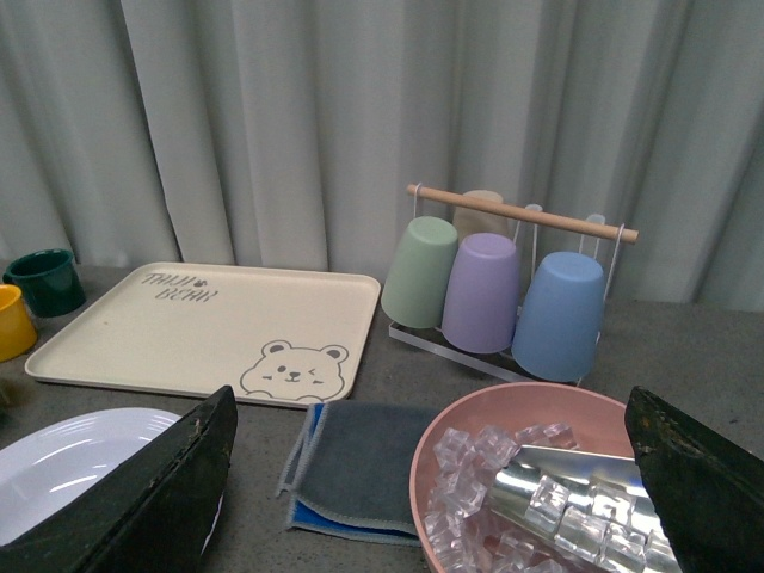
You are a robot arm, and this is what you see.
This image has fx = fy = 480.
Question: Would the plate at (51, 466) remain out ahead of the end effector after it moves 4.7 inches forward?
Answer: Yes.

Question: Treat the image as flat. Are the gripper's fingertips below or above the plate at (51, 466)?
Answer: Above.

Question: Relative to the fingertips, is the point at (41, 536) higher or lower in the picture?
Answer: Lower.

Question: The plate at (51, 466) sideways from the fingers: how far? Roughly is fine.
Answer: Left: 12 inches.

